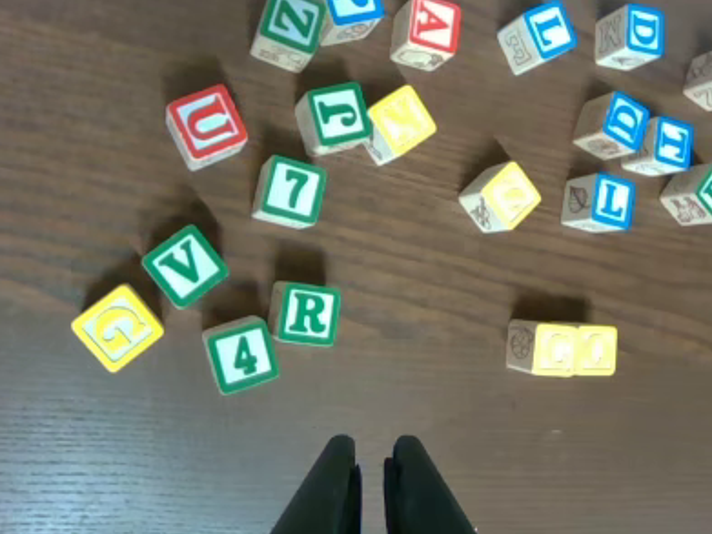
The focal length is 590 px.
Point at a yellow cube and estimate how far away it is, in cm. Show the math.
Location: (401, 119)
Edge pixels: (366, 144), (424, 106)
Apparent size = sqrt((424 - 366)^2 + (144 - 106)^2) = 69 px
Physical size ≈ 3.8 cm
Distance from the camera = focal length * physical size / apparent size = 590 * 3.8 / 69 = 32.5 cm
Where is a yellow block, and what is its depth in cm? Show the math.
Location: (510, 194)
Edge pixels: (493, 176), (529, 212)
Apparent size = sqrt((529 - 493)^2 + (212 - 176)^2) = 51 px
Physical size ≈ 3.1 cm
Distance from the camera = focal length * physical size / apparent size = 590 * 3.1 / 51 = 35.9 cm
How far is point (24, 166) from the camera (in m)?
0.287
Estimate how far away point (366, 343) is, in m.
0.344
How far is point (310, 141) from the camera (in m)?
0.319
